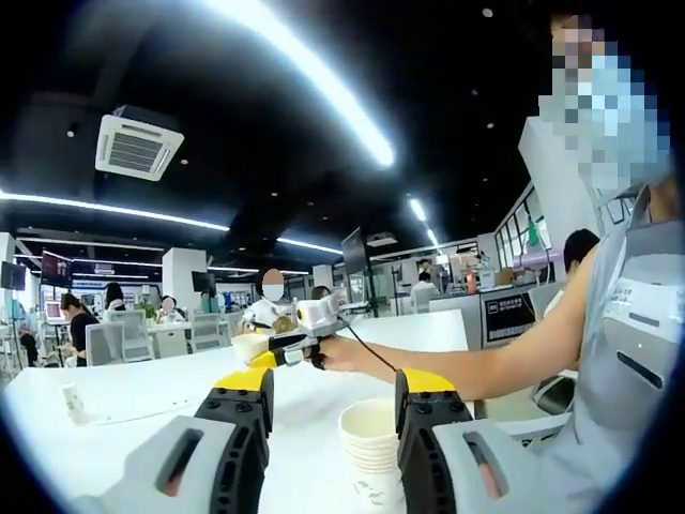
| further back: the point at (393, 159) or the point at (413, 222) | point at (413, 222) |
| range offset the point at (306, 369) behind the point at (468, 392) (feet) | 1.3 |
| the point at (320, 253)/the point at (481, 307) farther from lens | point at (320, 253) |
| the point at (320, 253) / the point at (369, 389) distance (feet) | 18.2 |
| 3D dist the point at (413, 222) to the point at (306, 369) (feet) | 17.4 |
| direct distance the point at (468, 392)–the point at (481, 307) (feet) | 9.0 |
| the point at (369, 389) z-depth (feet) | 1.6 |
